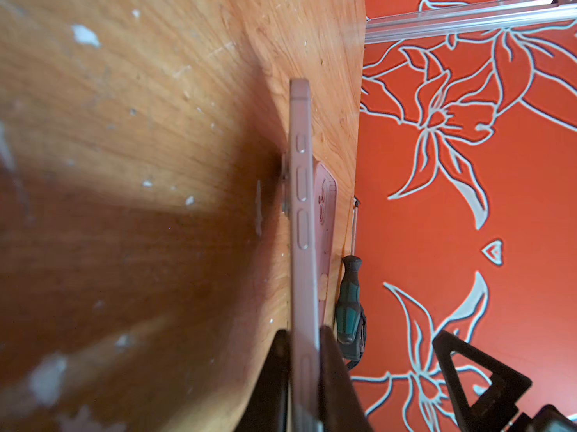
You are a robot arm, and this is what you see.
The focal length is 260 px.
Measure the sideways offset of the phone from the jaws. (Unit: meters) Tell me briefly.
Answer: Should be 0.002 m to the right.
